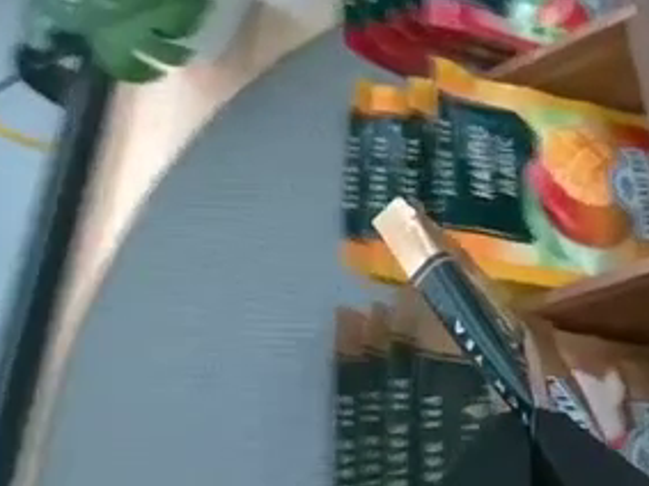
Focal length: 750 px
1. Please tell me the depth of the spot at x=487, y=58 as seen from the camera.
21.8 centimetres
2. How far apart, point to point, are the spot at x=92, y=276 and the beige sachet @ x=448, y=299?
35.3 centimetres
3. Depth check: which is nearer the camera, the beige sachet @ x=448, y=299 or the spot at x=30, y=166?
the beige sachet @ x=448, y=299
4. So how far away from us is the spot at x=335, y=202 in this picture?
32.1 centimetres
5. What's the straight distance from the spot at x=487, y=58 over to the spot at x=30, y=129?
282.0 centimetres
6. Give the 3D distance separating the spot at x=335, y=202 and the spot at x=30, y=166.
251.2 centimetres
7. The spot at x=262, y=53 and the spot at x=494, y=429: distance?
35.5 centimetres
